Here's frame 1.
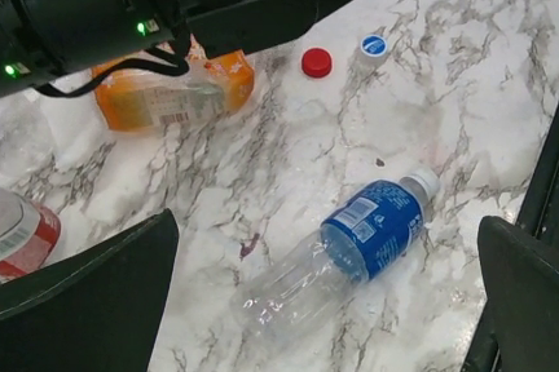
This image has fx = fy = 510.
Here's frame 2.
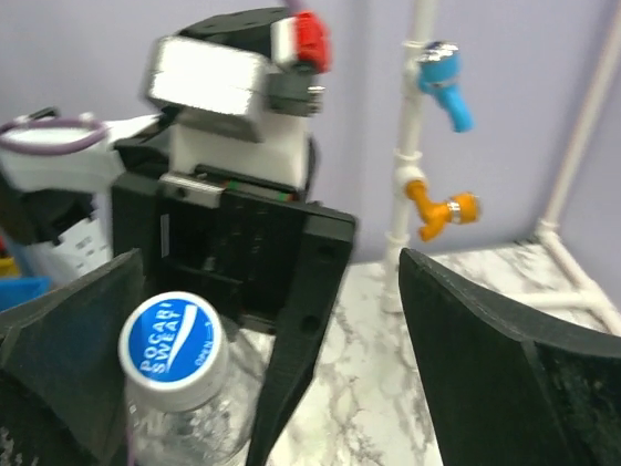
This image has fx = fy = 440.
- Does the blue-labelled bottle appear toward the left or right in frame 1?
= right
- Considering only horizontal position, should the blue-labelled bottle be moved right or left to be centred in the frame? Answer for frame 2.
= right
